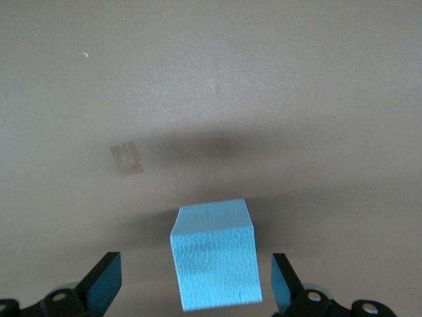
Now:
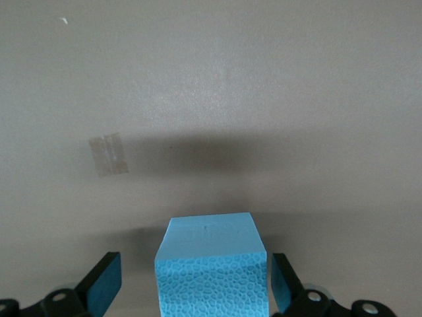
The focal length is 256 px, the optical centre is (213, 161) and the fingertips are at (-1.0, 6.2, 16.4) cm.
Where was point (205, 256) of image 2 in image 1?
[207, 232]
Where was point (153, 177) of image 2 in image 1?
[164, 175]
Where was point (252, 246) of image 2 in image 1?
[243, 223]
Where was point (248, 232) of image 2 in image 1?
[241, 213]
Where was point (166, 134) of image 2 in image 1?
[172, 138]
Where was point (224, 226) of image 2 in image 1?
[222, 210]
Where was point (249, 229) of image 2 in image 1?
[242, 211]
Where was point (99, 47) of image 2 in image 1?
[113, 73]
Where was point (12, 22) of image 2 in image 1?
[46, 59]
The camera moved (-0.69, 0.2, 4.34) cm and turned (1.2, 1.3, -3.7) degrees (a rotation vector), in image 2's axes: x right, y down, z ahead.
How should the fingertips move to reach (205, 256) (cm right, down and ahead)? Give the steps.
Same point in image 1: (207, 232)
Lens distortion: small
Corrected for the turn = (207, 232) rotated by (-1.2, -1.3, 3.7) degrees = (196, 237)
Parallax in y = 237 - 256 = -19 px
Pixels from centre = 237 - 161 = 76 px
Depth = (focal length * move down - pixels from centre * move ahead) / parallax = (256 * 0.2 - 76 * 4.34) / (-19) = (51.2 - 329.84) / (-19) = -278.64 / (-19) = 14.7 cm
Right of the camera = (x - centre x) * depth / focal length = (205 - 213) * 14.7 / 256 = -0.5 cm
Down from the camera = (y - centre y) * depth / focal length = (256 - 161) * 14.7 / 256 = 5.5 cm
Offset = (right, down, depth) - fingertips = (-0.5, 5.5, 14.7) - (-1.0, 6.2, 16.4) = (0.5, -0.7, -1.7) cm
Between the fingers? yes
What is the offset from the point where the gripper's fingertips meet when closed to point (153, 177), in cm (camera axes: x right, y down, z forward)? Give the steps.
Same point in image 1: (164, 175)
Lens distortion: small
Corrected for the turn = (164, 175) rotated by (-1.2, -1.3, 3.7) degrees = (157, 177)
Parallax in x = 157 - 153 = 4 px, too small to triangulate
Depth ~ 18.6 cm
Right of the camera = (x - centre x) * depth / focal length = (153 - 213) * 18.6 / 256 = -4.4 cm
Down from the camera = (y - centre y) * depth / focal length = (177 - 161) * 18.6 / 256 = 1.2 cm
Offset = (right, down, depth) - fingertips = (-4.4, 1.2, 18.6) - (-1.0, 6.2, 16.4) = (-3.4, -5.0, 2.2) cm
Between the fingers? no
